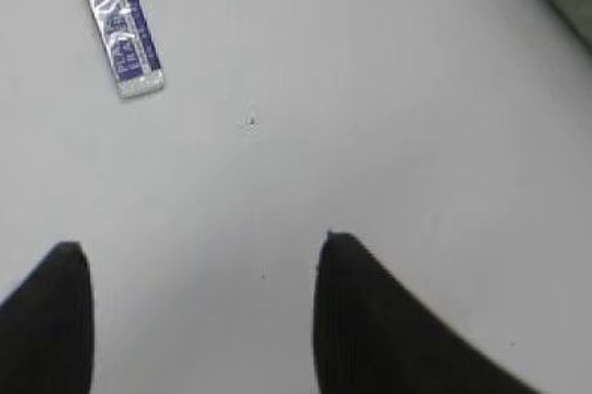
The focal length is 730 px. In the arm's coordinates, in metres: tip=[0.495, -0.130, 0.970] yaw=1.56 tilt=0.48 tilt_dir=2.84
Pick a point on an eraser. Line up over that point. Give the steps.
Eraser: at (125, 33)
Going straight down, the gripper lands at: (133, 221)
Error right in the picture ~ -0.004 m
Error up in the picture ~ 0.075 m
Picture right, in the arm's axes = (cos(yaw), sin(yaw)) = (cos(1.56), sin(1.56)) = (0.011, 1.000)
Picture up, in the arm's axes = (-sin(yaw), cos(yaw)) = (-1.000, 0.011)
Move = error right * picture right + error up * picture up = -0.004 * (0.011, 1.000) + 0.075 * (-1.000, 0.011) = (-0.075, -0.003) m
Target = tip + move = (0.495, -0.130) + (-0.075, -0.003) = (0.420, -0.133) m
Distance to move = sqrt((-0.075)**2 + (-0.003)**2) = 0.075 m
Lined up before the move (within 0.02 m)? 0.075 >= 0.02, so no
